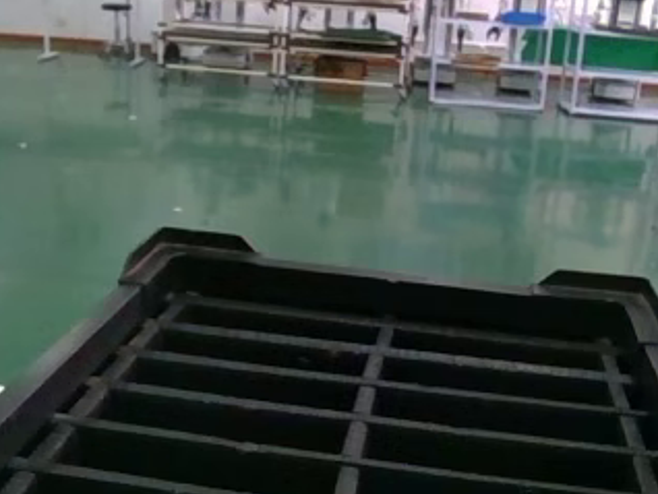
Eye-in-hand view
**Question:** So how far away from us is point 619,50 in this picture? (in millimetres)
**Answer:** approximately 5309 millimetres

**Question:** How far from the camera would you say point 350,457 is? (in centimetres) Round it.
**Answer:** approximately 39 centimetres

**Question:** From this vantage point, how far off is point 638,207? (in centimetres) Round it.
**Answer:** approximately 393 centimetres

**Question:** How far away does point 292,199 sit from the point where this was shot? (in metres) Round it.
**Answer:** approximately 3.64 metres

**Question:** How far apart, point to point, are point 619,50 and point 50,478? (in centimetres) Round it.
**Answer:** approximately 553 centimetres

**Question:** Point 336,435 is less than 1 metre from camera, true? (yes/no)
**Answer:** yes

